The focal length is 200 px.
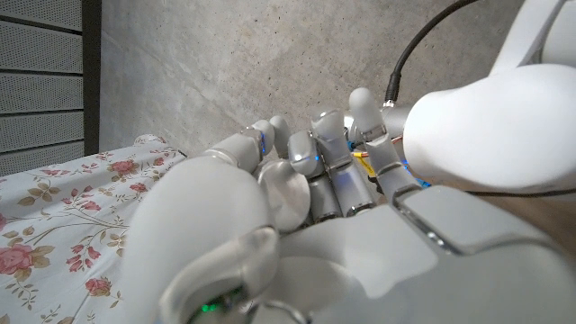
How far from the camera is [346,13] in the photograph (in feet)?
1.941

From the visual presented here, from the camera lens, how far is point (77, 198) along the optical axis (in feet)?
1.627

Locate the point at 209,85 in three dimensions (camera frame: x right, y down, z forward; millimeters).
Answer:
(-323, -320, 811)

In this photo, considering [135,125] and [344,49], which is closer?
[344,49]

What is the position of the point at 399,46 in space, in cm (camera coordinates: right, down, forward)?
(32.0, -33.3, 57.6)

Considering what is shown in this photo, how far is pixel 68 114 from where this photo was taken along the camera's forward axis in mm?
959

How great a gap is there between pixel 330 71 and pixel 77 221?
0.766m

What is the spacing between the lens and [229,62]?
755 millimetres

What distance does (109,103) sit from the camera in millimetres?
1002

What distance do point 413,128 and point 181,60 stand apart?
0.926m

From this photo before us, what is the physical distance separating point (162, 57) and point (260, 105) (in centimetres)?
47.0

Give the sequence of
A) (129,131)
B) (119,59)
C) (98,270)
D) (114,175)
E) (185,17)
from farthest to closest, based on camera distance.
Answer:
1. (129,131)
2. (119,59)
3. (185,17)
4. (114,175)
5. (98,270)

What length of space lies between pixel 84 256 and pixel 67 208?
132mm

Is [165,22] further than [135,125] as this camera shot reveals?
No

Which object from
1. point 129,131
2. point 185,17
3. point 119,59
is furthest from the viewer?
point 129,131

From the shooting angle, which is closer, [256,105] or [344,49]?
[344,49]

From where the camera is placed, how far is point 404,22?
1.819ft

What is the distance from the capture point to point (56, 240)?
1.338 feet

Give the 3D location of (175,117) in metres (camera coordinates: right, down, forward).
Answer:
(-0.513, -0.226, 0.908)

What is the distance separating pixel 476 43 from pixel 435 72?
94mm

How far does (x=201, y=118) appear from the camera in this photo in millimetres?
869

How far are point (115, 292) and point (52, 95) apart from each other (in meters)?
1.003

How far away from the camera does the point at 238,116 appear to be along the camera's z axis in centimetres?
81.4
